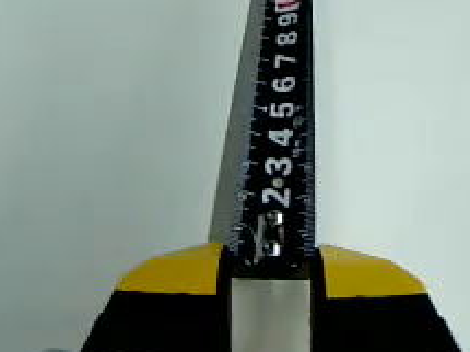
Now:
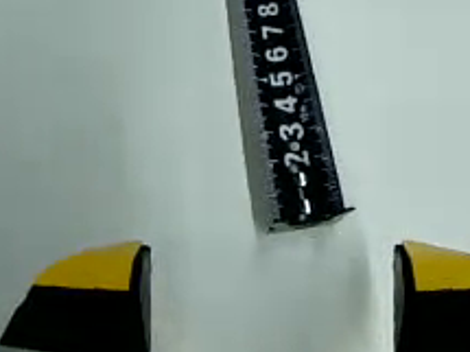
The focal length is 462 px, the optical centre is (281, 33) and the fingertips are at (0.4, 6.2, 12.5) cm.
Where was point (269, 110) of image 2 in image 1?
[261, 140]
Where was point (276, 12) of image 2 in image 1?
[294, 40]
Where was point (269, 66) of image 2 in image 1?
[274, 96]
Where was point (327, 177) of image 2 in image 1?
[303, 222]
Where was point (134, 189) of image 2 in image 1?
[138, 204]
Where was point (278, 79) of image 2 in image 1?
[279, 110]
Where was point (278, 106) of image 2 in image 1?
[272, 137]
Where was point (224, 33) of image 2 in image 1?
[236, 57]
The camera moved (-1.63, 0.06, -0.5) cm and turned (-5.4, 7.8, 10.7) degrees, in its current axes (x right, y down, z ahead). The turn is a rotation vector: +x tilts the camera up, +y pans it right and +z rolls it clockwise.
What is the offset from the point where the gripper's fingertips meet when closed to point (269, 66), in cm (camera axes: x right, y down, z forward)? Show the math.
In image 1: (274, 96)
Lens distortion: small
Corrected for the turn = (274, 96) rotated by (5.4, -7.8, -10.7) degrees = (219, 59)
Parallax in x = 219 − 269 = -50 px
Pixels from centre = 219 − 281 = -62 px
Depth = (focal length × move right − pixels from centre × move ahead) ÷ parallax = (462 × (-1.63) − (-62) × (-0.5)) ÷ (-50) = (-753.06 − 31) ÷ (-50) = -784.06 ÷ (-50) = 15.7 cm
Right of the camera = (x − centre x) × depth ÷ focal length = (269 − 281) × 15.7 ÷ 462 = -0.4 cm
Down from the camera = (y − centre y) × depth ÷ focal length = (66 − 33) × 15.7 ÷ 462 = 1.1 cm
From the fingertips = (right, down, depth) − fingertips = (-0.4, 1.1, 15.7) − (0.4, 6.2, 12.5) = (-0.8, -5.1, 3.2) cm
Between the fingers? no
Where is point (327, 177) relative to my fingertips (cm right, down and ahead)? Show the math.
In image 1: (303, 222)
Lens distortion: noticeable, but triangulation still works here
Corrected for the turn = (303, 222) rotated by (5.4, -7.8, -10.7) degrees = (270, 171)
Parallax in x = 270 − 327 = -57 px
Pixels from centre = 270 − 281 = -11 px
Depth = (focal length × move right − pixels from centre × move ahead) ÷ parallax = (462 × (-1.63) − (-11) × (-0.5)) ÷ (-57) = (-753.06 − 5.5) ÷ (-57) = -758.56 ÷ (-57) = 13.3 cm
Right of the camera ≈ 1.4 cm
Down from the camera ≈ 4.3 cm
From the fingertips = (right, down, depth) − fingertips = (1.4, 4.3, 13.3) − (0.4, 6.2, 12.5) = (1.0, -1.9, 0.8) cm
Between the fingers? no
